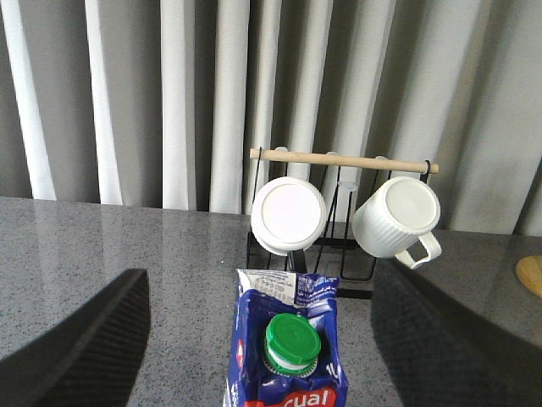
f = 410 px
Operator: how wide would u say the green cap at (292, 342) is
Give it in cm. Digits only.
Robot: 3.0
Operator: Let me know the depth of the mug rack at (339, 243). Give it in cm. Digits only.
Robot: 66.2
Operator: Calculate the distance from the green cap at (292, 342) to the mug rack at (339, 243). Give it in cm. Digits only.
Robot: 45.3
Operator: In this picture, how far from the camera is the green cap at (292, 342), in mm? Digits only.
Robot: 220
